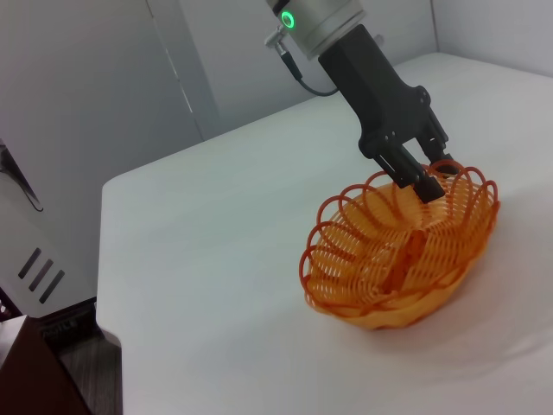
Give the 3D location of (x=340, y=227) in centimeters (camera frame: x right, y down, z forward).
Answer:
(4.6, 1.5, 40.8)

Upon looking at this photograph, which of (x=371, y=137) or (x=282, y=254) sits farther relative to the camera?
(x=282, y=254)

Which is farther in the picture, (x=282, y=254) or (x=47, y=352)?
(x=47, y=352)

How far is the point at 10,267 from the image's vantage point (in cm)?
156.2

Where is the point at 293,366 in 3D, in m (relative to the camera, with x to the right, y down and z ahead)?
(0.008, 0.107, 0.357)

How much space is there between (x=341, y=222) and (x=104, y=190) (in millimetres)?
500

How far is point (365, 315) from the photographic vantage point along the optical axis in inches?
12.35

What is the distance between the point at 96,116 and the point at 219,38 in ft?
1.266

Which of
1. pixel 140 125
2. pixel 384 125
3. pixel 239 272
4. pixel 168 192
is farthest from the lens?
pixel 140 125

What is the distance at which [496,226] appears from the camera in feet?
1.385

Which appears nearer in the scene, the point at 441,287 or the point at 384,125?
the point at 441,287

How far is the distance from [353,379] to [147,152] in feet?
2.979

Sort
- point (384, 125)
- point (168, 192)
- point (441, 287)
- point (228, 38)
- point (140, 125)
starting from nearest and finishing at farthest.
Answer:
1. point (441, 287)
2. point (384, 125)
3. point (168, 192)
4. point (228, 38)
5. point (140, 125)

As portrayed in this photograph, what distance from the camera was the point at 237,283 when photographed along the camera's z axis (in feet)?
1.530

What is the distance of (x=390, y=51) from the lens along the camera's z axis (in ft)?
2.939

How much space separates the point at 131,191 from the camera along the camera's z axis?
2.486 ft

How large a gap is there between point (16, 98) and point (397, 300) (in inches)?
38.79

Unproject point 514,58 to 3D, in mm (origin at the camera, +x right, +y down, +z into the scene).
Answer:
(314, -203, 714)

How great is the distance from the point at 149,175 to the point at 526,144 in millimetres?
523

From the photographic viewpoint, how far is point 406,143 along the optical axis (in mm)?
605

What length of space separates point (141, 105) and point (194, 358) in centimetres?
80.4

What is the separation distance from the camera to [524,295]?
35.0cm

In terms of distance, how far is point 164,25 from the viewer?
962mm
